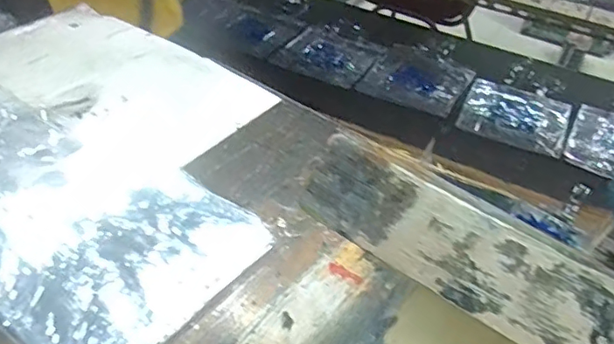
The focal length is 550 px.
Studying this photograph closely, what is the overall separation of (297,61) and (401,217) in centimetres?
140.0

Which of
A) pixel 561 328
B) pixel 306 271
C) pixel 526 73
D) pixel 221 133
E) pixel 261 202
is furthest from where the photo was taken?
pixel 526 73

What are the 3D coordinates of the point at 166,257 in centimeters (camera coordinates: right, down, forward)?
(-15.2, 9.3, 59.5)

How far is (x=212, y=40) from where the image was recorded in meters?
1.609

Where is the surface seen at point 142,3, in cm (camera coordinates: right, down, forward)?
(-35.2, -36.0, 117.1)

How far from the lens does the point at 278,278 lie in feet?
1.906

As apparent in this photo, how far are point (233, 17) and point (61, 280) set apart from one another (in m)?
1.306

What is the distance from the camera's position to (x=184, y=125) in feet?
2.504

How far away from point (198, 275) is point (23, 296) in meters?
0.172

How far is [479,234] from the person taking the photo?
0.201 metres

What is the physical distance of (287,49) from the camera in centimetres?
162.2

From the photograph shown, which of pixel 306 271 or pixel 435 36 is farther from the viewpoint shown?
pixel 435 36

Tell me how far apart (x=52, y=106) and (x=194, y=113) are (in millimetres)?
197

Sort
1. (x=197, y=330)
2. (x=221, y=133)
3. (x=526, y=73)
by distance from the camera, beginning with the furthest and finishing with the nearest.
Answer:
1. (x=526, y=73)
2. (x=221, y=133)
3. (x=197, y=330)

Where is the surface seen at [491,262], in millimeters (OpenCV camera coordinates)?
(67, 33, 198)

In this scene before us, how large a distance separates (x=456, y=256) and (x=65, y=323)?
445 millimetres

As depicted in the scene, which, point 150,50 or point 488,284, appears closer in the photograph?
point 488,284

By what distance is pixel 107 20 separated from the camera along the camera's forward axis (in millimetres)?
979

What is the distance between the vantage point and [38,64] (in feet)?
2.831

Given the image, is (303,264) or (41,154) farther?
(41,154)

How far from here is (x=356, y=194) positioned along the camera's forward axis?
22.4 centimetres

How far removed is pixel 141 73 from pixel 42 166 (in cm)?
24.3

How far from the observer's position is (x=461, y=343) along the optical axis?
0.531 m
